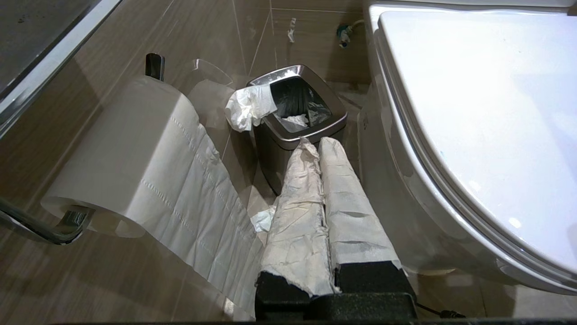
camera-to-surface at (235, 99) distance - 61.3 centimetres.
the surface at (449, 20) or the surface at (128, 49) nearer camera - The surface at (128, 49).
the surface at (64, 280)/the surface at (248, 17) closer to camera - The surface at (64, 280).
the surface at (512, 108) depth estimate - 40.5 centimetres.
